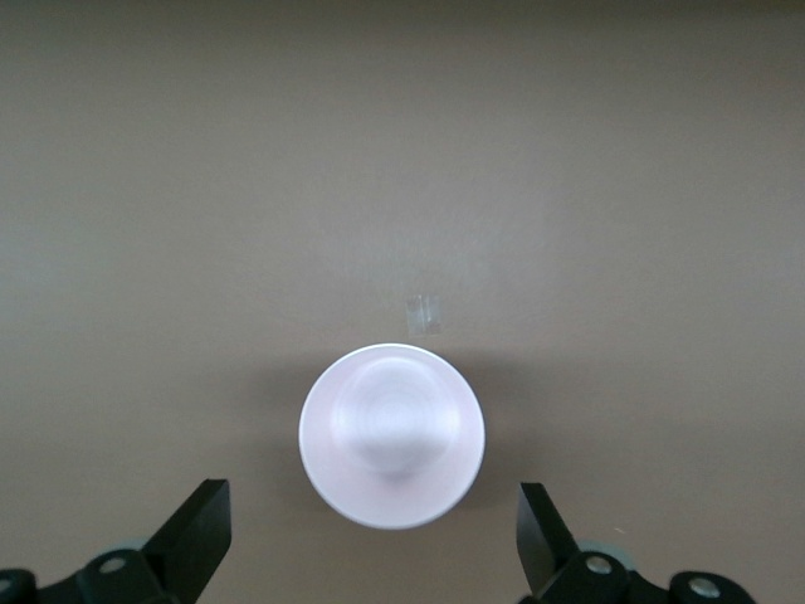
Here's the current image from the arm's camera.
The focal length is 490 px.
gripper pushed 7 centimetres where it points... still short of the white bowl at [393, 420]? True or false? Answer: true
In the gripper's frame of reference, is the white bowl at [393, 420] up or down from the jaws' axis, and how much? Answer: down: 2.9 centimetres
